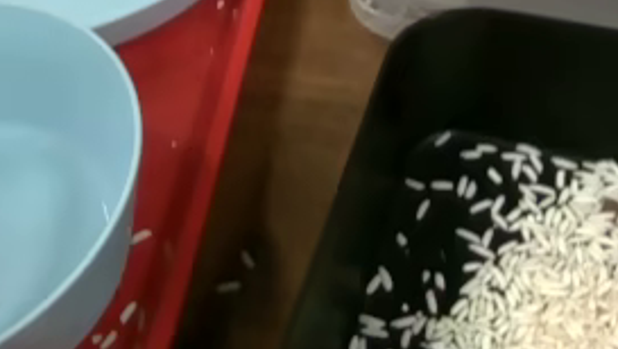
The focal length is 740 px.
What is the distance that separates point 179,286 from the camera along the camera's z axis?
0.185m

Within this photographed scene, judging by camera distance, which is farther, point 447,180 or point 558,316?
point 447,180

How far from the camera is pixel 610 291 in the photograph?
195 mm

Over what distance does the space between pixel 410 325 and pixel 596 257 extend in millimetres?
51

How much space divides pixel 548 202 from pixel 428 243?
1.38 inches

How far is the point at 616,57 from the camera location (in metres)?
0.199

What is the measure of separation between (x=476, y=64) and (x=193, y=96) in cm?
8.9

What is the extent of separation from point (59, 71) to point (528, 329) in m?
0.141

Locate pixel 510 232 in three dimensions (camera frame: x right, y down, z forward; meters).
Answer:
(0.052, 0.015, 0.208)

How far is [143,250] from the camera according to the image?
8.05 inches

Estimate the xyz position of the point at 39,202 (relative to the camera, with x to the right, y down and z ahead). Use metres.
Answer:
(-0.081, 0.009, 0.211)

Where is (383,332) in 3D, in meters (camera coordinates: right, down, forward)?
(0.018, 0.039, 0.193)

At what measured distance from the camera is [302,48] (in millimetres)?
257

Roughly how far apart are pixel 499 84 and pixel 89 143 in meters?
0.119

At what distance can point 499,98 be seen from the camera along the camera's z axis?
0.219 m

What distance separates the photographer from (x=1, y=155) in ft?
0.724

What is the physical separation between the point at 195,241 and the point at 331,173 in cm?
5.2

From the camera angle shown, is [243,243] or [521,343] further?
[243,243]

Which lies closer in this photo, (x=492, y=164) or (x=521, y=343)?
(x=521, y=343)

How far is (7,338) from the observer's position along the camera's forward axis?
141 millimetres

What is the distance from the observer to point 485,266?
20.2 cm
